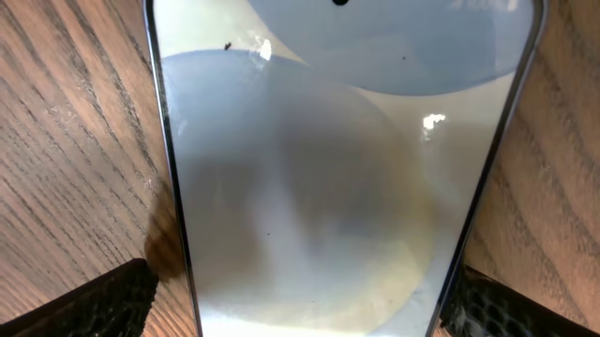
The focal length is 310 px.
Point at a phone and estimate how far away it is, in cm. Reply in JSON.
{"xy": [336, 99], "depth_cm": 7.1}
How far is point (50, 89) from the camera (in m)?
0.07
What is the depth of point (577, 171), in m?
0.08
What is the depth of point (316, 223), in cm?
8.5
